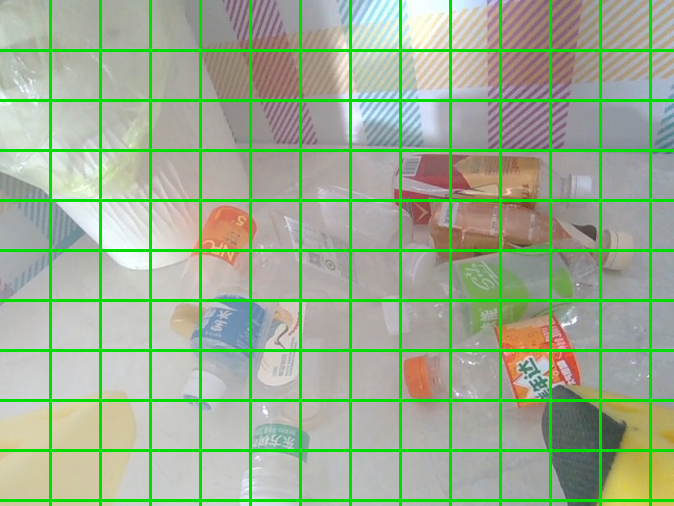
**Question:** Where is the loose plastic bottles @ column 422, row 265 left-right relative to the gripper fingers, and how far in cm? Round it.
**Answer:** 7 cm right

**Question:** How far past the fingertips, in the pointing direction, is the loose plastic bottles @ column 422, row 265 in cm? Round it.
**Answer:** about 24 cm

